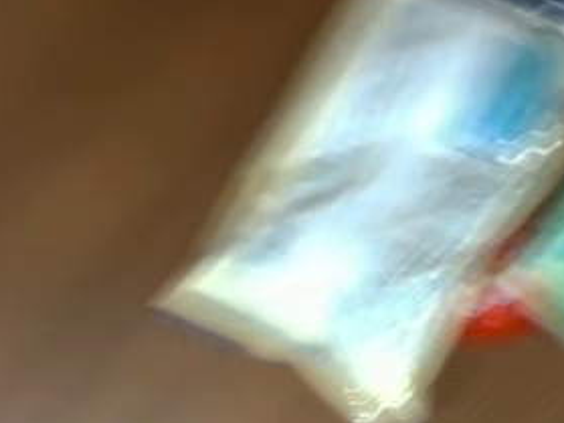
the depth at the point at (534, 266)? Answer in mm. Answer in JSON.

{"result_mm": 314}

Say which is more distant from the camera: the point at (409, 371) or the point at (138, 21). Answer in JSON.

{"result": "point at (138, 21)"}

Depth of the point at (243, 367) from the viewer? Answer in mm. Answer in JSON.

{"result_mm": 360}

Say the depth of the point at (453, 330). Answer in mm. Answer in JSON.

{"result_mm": 325}

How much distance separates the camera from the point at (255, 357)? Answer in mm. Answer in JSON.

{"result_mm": 358}

